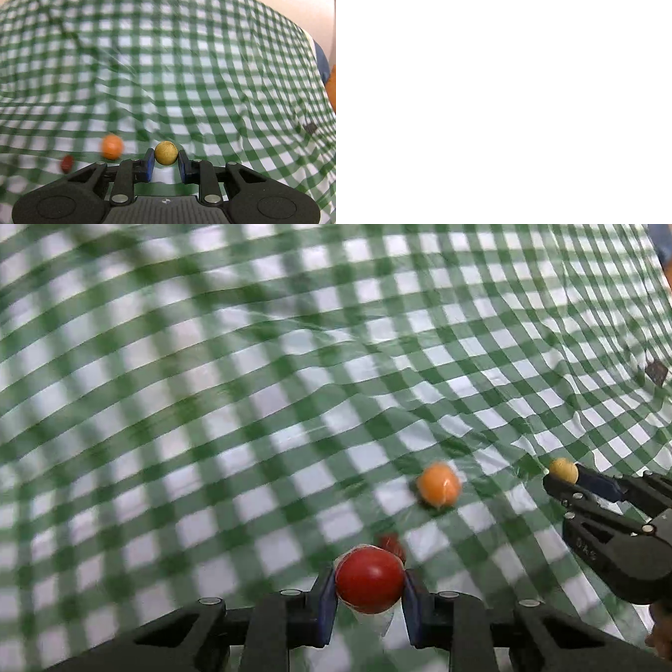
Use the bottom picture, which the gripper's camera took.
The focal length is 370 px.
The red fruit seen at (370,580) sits 136 mm from the camera.
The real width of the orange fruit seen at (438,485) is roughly 42 mm.
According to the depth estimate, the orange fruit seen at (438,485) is 333 mm from the camera.
